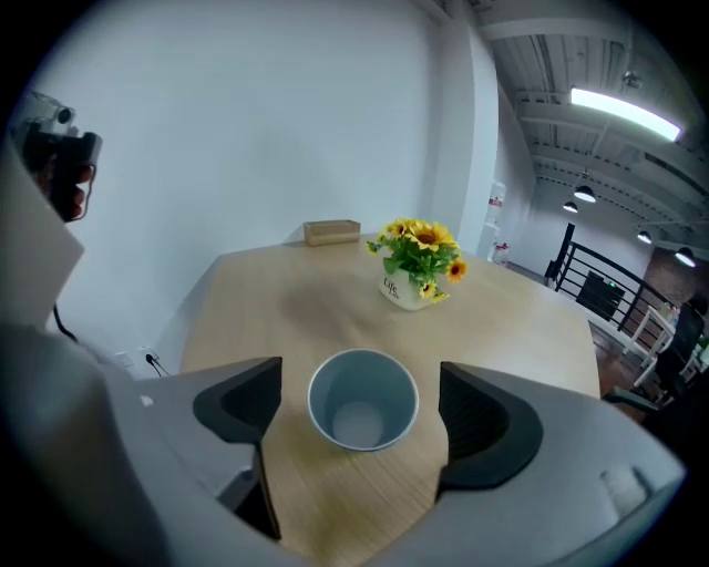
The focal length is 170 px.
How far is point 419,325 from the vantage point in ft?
0.936

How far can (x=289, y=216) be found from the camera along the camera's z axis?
654 millimetres

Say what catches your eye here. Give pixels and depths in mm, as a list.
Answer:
- sunflowers [420, 261]: 262 mm

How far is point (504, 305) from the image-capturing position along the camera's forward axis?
1.123ft

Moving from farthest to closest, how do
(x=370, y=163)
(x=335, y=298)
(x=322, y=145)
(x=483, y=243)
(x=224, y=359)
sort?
(x=483, y=243) > (x=370, y=163) > (x=322, y=145) > (x=335, y=298) > (x=224, y=359)

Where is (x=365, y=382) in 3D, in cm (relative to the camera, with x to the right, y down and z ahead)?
(0.9, 9.7, 14.6)

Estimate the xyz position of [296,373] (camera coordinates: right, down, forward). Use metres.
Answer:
(-0.077, 0.119, 0.193)

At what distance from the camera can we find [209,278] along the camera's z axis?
15.52 inches

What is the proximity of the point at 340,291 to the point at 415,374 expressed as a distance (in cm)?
23.1

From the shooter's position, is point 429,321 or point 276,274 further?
point 276,274

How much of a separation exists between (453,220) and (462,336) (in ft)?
3.382

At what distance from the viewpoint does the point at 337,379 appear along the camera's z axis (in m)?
0.138

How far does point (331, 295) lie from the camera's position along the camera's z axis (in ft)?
1.174

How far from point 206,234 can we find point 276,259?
1.063ft

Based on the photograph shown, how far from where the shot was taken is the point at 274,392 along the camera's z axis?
2.81 inches

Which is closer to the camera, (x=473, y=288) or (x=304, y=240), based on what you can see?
(x=473, y=288)

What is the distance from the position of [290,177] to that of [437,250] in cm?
64.2

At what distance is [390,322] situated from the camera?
288mm
